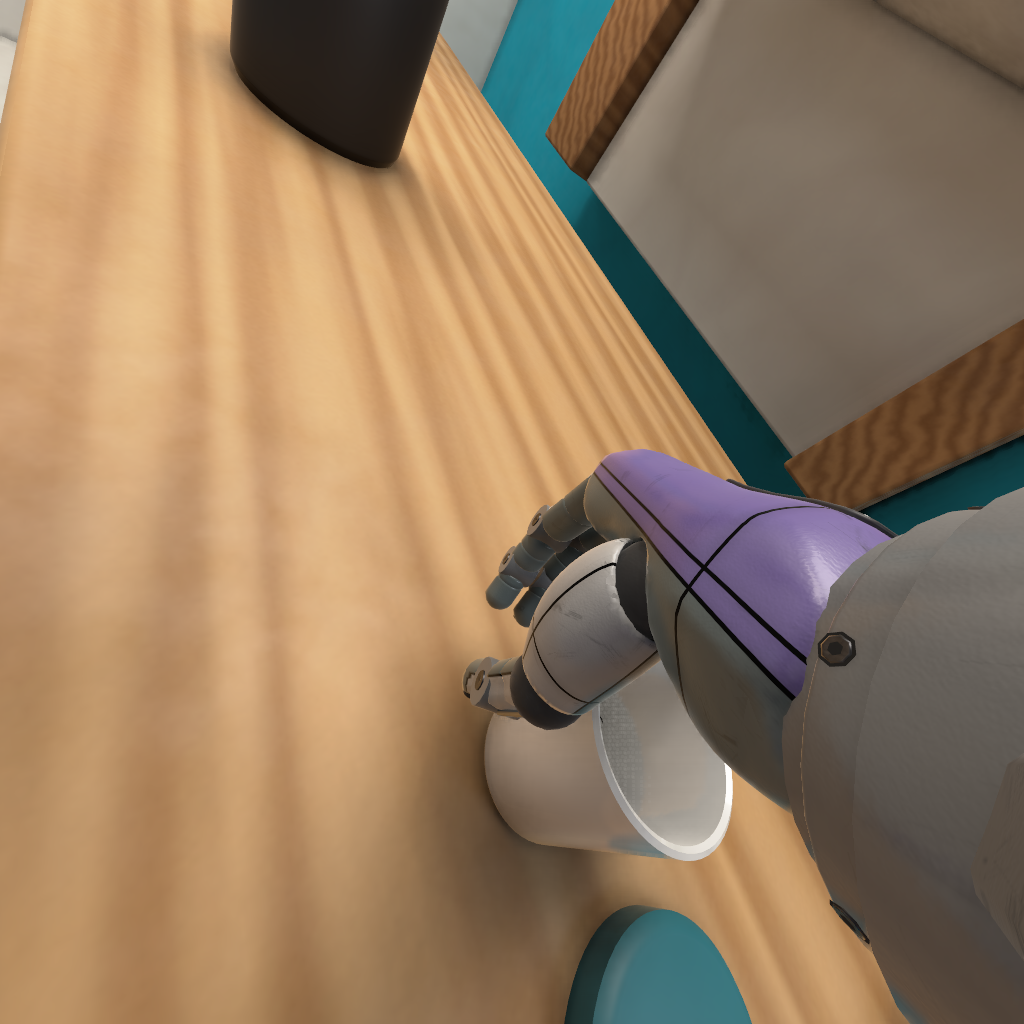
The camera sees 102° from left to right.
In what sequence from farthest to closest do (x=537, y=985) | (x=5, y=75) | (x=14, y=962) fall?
(x=5, y=75) → (x=537, y=985) → (x=14, y=962)

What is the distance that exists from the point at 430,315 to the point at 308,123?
271 millimetres

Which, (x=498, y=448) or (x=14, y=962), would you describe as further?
(x=498, y=448)

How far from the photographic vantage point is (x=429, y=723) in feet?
0.683

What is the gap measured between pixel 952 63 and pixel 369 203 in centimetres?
115.3

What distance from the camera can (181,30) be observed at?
429 mm

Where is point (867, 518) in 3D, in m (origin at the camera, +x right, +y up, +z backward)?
(0.058, -0.001, -0.066)

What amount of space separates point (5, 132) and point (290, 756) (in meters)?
0.415

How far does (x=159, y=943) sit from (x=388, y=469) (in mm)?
224

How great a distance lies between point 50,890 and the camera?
12.4cm

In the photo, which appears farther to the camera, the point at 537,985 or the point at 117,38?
the point at 117,38

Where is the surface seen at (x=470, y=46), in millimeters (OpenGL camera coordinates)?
(-209, 2342, -2060)

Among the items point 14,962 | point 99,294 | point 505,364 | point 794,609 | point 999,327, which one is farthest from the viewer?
point 999,327

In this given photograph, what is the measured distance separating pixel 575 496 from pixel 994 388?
0.949 metres

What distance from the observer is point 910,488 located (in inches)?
34.27

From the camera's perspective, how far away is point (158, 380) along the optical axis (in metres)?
0.223

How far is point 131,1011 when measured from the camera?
121 millimetres

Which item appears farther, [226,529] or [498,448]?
[498,448]

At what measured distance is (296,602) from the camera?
0.203 m

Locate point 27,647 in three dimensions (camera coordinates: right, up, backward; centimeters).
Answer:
(-17.4, -4.9, -14.7)

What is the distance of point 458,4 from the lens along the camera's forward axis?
6.310ft

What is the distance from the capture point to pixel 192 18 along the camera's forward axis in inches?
17.94

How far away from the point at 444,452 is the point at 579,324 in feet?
1.362
